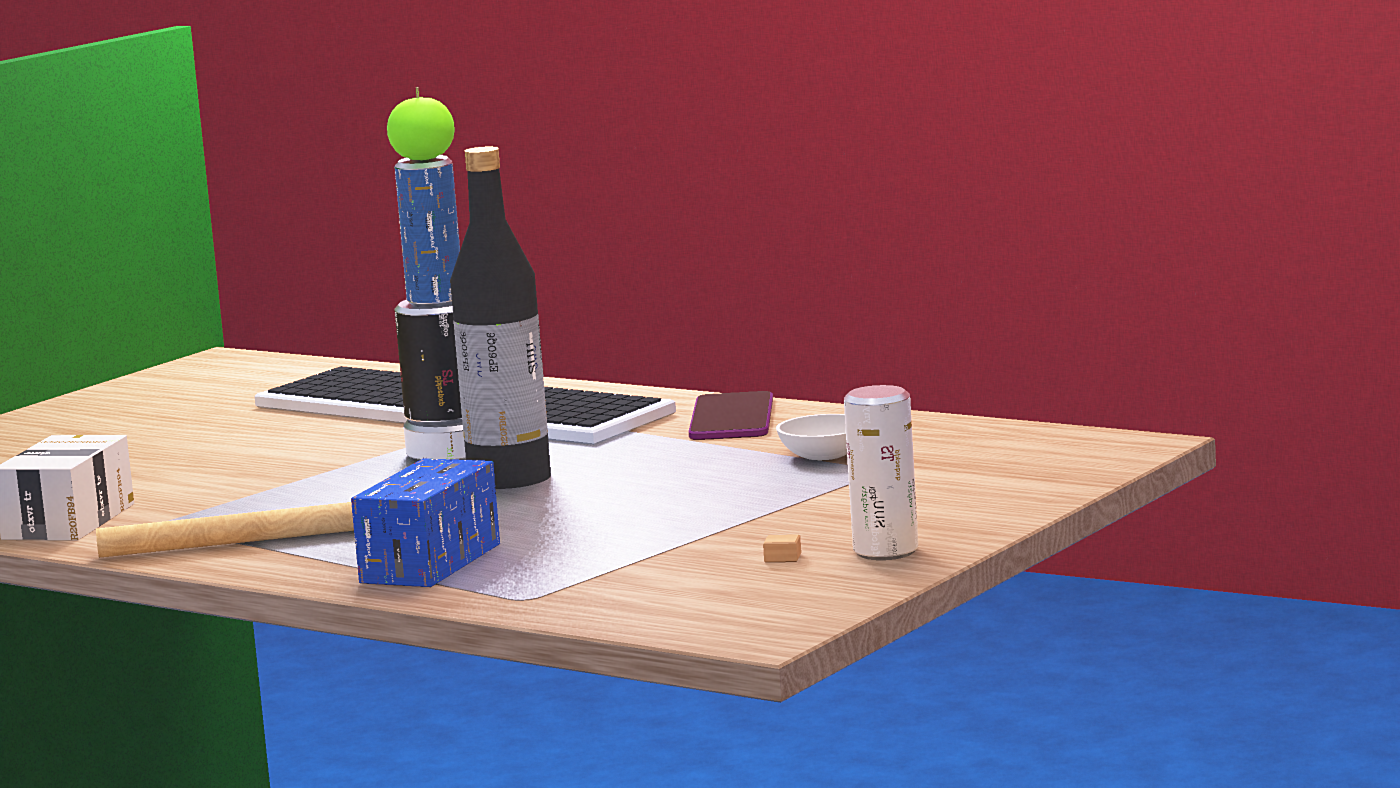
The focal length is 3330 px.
[INFO] depth diff the spot at [1137, 43] - the spot at [851, 521]: 2.4 m
[INFO] depth diff the spot at [588, 370] - the box at [64, 487]: 2.8 m
[INFO] the can at [427, 229] to the box at [64, 487] straight line: 0.4 m
[INFO] deeper of the spot at [448, 717] and the bowl at [815, 436]: The spot at [448, 717]
[INFO] the phone at [731, 415] camera depth: 3.2 m
[INFO] the can at [427, 229] depth from viewpoint: 3.0 m
[INFO] depth reading for the spot at [102, 535]: 2.8 m
